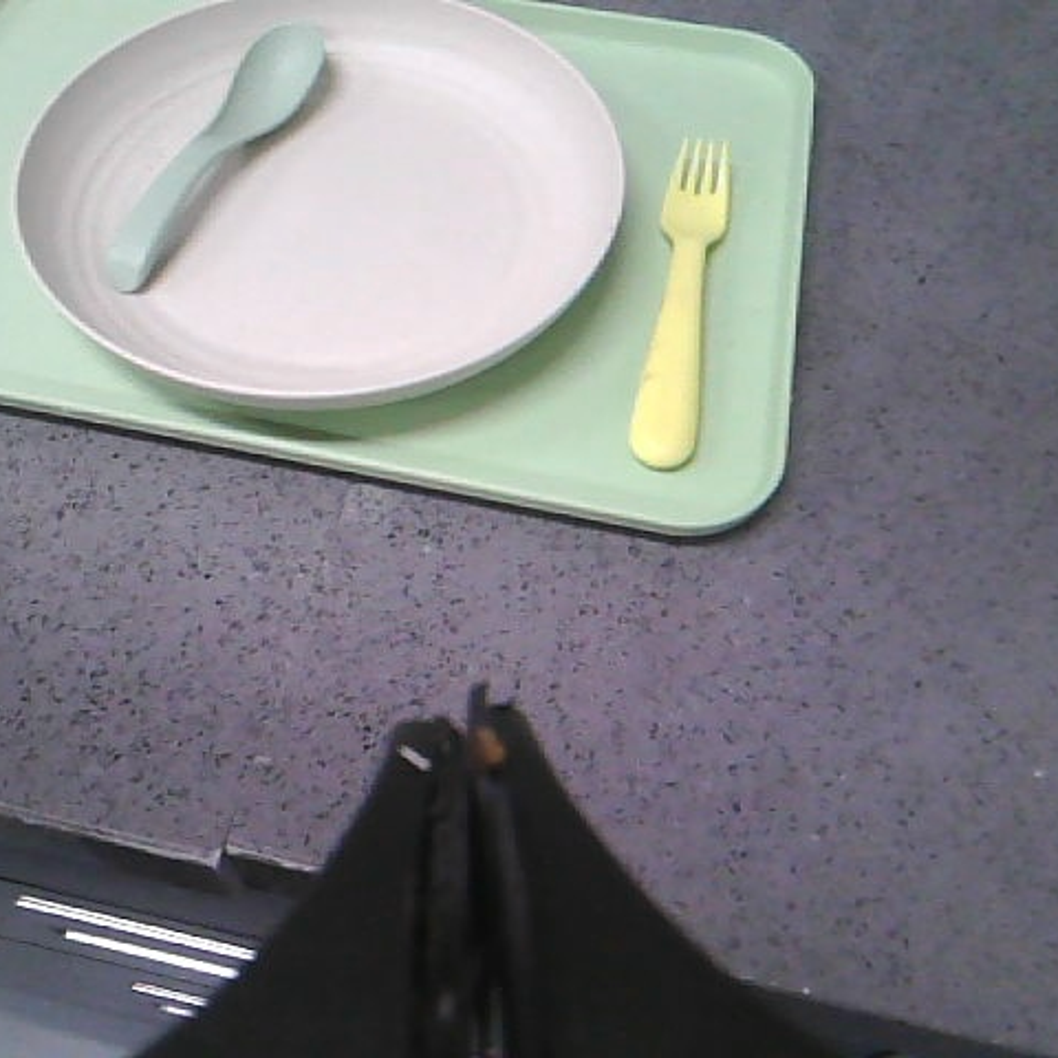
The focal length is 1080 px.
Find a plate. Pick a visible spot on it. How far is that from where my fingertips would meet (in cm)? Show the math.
Where the fingertips would meet: at (471, 801), depth ≈ 11.7 cm
Plate: at (384, 247), depth ≈ 41.3 cm
Forward = object depth − fingertip depth = 41.3 − 11.7 = 29.6 cm
Right of the fingertips ≈ -2.5 cm
Down from the fingertips ≈ -12.9 cm
Straight-line distance = √(forward² + right² + down²) = √(29.6² + (-2.5)² + (-12.9)²) = 32.4 cm
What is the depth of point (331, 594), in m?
0.34
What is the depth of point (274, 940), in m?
0.07
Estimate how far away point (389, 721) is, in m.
0.32
